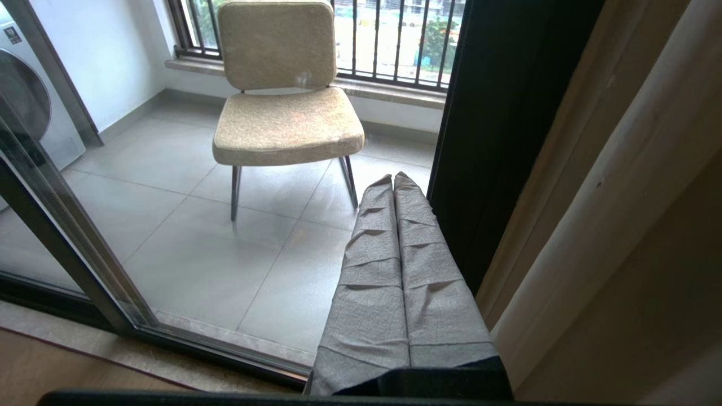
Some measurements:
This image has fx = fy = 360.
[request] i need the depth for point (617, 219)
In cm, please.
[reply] 21.4 cm, roughly.
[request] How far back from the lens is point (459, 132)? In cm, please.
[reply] Approximately 47.6 cm.
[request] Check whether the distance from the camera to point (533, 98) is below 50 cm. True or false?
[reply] true
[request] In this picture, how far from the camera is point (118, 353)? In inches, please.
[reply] Somewhere near 49.1 in.
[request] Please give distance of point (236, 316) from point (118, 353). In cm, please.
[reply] Close to 41.3 cm.
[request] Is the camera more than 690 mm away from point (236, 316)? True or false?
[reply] true
